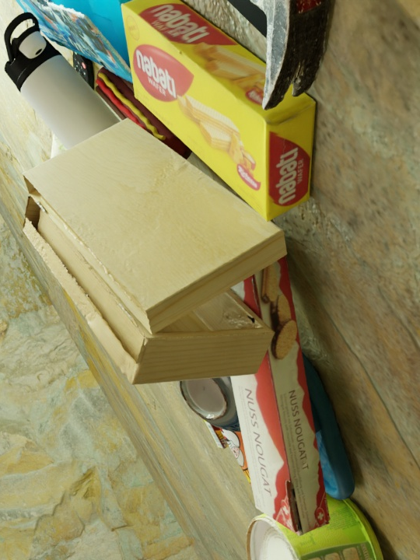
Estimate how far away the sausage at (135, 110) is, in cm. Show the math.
Opposite edges: (97, 69), (186, 158)
Actual span ≈ 12.6 cm
Span in the image = √((186 - 97)² + (158 - 69)²) = 126 px
Focal length ≈ 710 px
Distance from the camera = focal length · actual span / span in the image = 710 · 12.6 / 126 = 71.0 cm
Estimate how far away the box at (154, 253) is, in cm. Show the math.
Opposite edges: (91, 137), (254, 373)
Actual span ≈ 25.0 cm
Span in the image = √((254 - 91)² + (373 - 137)²) = 287 px
Distance from the camera = focal length · actual span / span in the image = 710 · 25.0 / 287 = 61.8 cm
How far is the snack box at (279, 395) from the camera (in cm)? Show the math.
Opposite edges: (254, 275), (298, 533)
Actual span ≈ 23.7 cm
Span in the image = √((298 - 254)² + (533 - 275)²) = 262 px
Distance from the camera = focal length · actual span / span in the image = 710 · 23.7 / 262 = 64.2 cm
